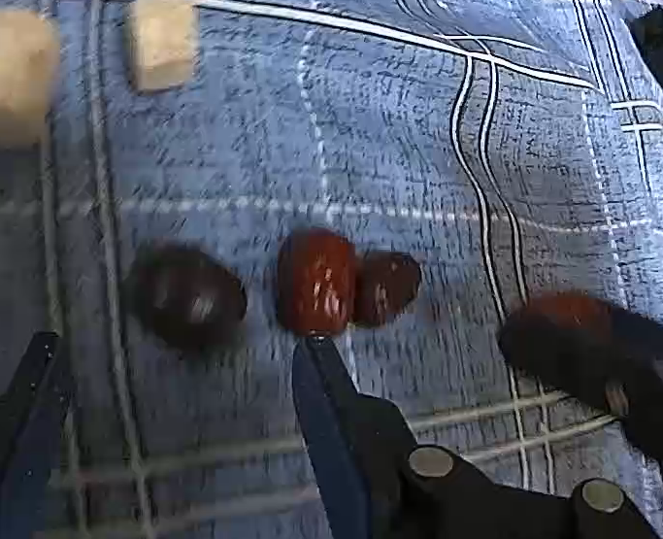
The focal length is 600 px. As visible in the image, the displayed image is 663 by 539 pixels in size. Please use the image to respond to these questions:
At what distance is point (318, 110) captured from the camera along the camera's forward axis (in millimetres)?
196

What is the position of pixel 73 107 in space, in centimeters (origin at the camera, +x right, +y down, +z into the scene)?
(-7.2, -4.5, 15.2)

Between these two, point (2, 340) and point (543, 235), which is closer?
point (2, 340)

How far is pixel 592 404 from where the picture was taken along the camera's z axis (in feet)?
0.463

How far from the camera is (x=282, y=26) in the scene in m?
0.184

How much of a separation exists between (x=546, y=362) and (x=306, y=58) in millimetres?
125

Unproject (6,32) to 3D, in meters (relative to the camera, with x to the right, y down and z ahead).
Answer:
(-0.078, -0.058, 0.122)

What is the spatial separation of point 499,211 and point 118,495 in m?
0.171

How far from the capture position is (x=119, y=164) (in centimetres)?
15.3

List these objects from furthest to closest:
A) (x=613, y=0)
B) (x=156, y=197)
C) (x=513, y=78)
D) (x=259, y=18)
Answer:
(x=613, y=0) > (x=513, y=78) > (x=259, y=18) > (x=156, y=197)

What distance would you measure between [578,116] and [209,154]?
0.627 feet

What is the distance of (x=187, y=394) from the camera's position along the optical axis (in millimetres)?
146

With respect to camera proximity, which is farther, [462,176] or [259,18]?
[462,176]

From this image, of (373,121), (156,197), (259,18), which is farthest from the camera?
(373,121)

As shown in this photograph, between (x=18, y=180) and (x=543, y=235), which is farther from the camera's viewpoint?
(x=543, y=235)

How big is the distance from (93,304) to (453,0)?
229mm

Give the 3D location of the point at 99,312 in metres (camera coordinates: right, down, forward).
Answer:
(-0.057, 0.011, 0.140)

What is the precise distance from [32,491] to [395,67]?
7.17 inches

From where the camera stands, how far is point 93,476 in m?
0.127

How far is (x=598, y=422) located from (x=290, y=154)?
0.556ft

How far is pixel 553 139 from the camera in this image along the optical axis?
0.853 feet

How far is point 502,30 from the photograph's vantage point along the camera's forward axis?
0.274 metres

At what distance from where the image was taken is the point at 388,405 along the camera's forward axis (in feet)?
0.323
